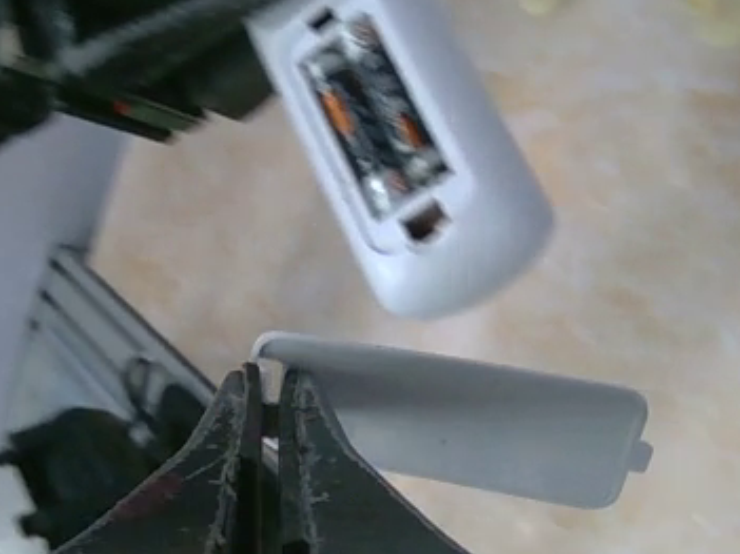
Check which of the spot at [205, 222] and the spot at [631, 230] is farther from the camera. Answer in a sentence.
Of the spot at [205, 222] and the spot at [631, 230], the one with the larger depth is the spot at [205, 222].
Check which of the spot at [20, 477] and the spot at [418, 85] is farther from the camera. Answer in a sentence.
Of the spot at [20, 477] and the spot at [418, 85], the one with the larger depth is the spot at [20, 477].
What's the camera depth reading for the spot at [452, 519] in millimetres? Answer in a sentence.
The z-distance from the camera to the spot at [452, 519] is 467 mm.
